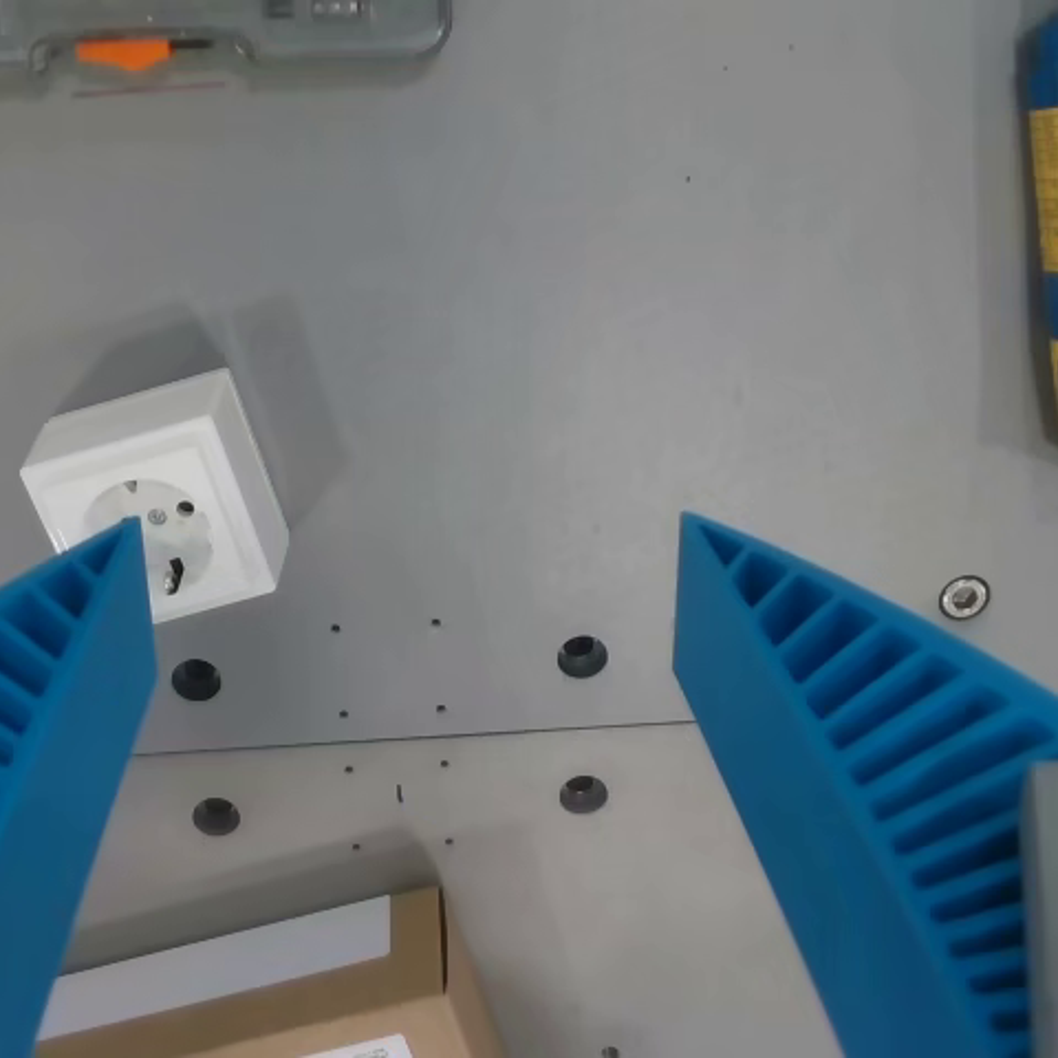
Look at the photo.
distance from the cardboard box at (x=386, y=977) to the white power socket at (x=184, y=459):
20.8 centimetres
